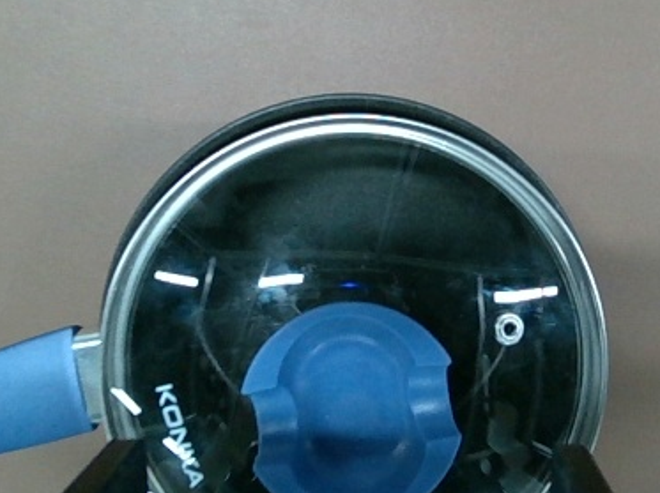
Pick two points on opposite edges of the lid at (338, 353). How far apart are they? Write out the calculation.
Physical size ≈ 17.3 cm
Edge pixels: (105, 353), (604, 353)
Apparent size = 604 - 105 = 499 px
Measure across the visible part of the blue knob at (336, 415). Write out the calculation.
Physical size ≈ 5.3 cm
Edge pixels: (259, 427), (448, 399)
Apparent size = √((448 - 259)² + (427 - 399)²) = 191 px
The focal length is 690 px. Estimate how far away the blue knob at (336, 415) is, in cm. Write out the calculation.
Distance = focal length × physical size / apparent size = 690 × 5.3 / 191 = 19.1 cm
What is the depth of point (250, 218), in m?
0.228
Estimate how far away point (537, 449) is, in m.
0.239
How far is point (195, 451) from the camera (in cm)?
22.7
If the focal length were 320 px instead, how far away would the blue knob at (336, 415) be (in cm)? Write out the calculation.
Distance = focal length × physical size / apparent size = 320 × 5.3 / 191 = 8.9 cm
